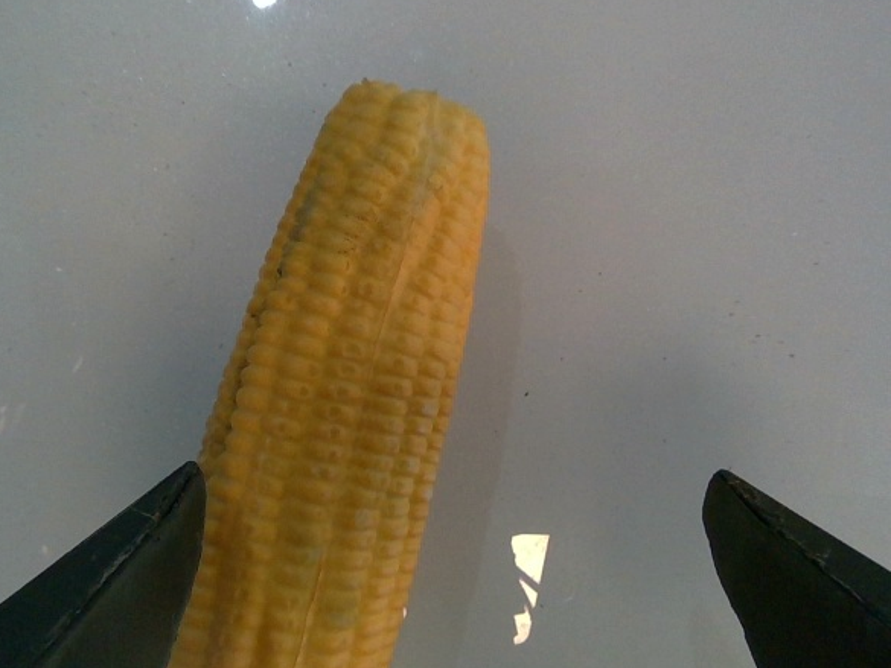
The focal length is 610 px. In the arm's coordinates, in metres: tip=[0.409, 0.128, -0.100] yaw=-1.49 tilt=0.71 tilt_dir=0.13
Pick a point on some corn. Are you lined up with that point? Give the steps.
Corn: pixel (351, 422)
Spot straight below the gripper: (447, 485)
Offset right in the picture ≈ -0.018 m
Offset up in the picture ≈ 0.011 m
Picture right, in the arm's axes = (cos(yaw), sin(yaw)) = (cos(-1.49), sin(-1.49)) = (0.081, -0.997)
Picture up, in the arm's axes = (-sin(yaw), cos(yaw)) = (0.997, 0.081)
Move = offset right · picture right + offset up · picture up = -0.018 · (0.081, -0.997) + 0.011 · (0.997, 0.081) = (0.010, 0.019) m
Goal = tip + move = (0.409, 0.128) + (0.010, 0.019) = (0.419, 0.147) m
Length of the move = √(0.010² + 0.019²) = 0.021 m
Lined up (within 0.02 m)? 0.021 ≥ 0.02, so no
